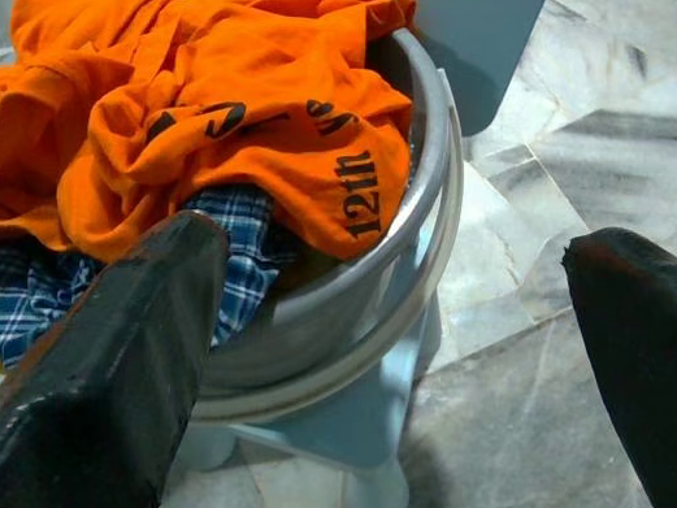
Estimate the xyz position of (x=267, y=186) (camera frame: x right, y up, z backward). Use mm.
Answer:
(-32, 31, -239)

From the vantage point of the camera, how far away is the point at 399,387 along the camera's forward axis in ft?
1.831

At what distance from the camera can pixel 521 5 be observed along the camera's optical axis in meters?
0.386

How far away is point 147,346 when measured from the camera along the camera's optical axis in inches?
2.65

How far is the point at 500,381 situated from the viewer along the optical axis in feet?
2.708

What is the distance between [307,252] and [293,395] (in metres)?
0.140

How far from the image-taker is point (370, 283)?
0.283m

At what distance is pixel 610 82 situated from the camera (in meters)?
1.153

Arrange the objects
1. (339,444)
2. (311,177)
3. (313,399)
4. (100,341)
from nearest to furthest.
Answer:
(100,341), (311,177), (313,399), (339,444)

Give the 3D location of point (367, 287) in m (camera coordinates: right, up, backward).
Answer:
(0.016, -0.018, -0.284)

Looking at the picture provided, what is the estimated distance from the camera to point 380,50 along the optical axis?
382 mm

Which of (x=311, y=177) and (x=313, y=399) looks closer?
(x=311, y=177)

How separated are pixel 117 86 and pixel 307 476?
0.661 m

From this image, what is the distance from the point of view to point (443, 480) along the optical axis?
75.9cm

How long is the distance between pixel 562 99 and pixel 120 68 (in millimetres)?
1092

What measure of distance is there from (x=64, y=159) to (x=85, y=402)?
0.229 meters

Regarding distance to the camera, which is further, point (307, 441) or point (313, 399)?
point (307, 441)

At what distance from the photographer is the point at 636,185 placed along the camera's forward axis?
999mm

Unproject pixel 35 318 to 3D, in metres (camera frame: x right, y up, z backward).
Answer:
(-0.141, -0.030, -0.252)

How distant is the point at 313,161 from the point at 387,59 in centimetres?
16.6

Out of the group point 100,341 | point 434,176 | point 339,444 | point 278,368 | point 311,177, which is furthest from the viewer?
point 339,444

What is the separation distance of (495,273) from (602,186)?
302 mm
